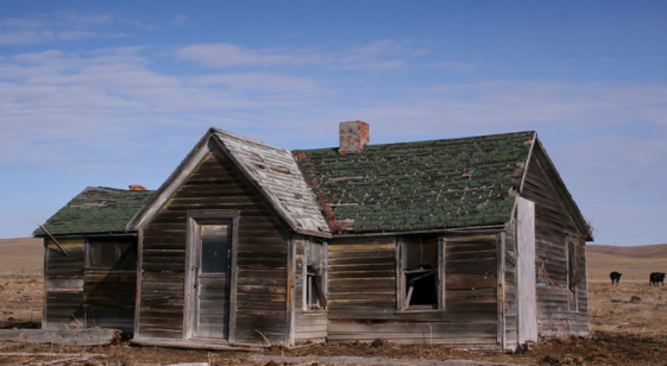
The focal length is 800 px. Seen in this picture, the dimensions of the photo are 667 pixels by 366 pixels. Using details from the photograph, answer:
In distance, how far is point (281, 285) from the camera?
54.2 ft

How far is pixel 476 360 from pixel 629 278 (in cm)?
7093

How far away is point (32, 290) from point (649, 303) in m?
29.9

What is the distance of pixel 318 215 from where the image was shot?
1810 centimetres

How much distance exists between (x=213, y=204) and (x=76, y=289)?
5753 millimetres

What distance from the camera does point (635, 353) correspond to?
1697 centimetres

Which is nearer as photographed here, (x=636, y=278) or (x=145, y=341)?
(x=145, y=341)

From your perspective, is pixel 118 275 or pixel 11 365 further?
pixel 118 275

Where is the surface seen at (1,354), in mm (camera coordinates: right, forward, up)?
(-6330, 15278, -3279)

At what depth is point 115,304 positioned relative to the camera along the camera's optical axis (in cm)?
2005

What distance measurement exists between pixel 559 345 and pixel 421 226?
475 centimetres

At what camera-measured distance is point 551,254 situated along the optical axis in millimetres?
19771

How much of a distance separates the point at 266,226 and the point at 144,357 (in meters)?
3.60

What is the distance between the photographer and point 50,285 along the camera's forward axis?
21194mm

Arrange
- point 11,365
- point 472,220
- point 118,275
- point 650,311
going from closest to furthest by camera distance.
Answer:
point 11,365, point 472,220, point 118,275, point 650,311

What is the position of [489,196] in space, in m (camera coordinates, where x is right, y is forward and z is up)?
(3.30, 17.07, -0.29)

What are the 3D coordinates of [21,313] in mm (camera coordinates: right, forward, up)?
(-10878, 27971, -4547)

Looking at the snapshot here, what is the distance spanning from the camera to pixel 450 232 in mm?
16922

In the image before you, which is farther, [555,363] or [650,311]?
[650,311]

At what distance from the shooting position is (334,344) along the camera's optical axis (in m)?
17.8

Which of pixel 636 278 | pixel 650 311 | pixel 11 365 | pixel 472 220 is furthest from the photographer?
pixel 636 278

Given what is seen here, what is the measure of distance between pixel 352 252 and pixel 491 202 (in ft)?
10.8

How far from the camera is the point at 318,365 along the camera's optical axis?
1384 cm
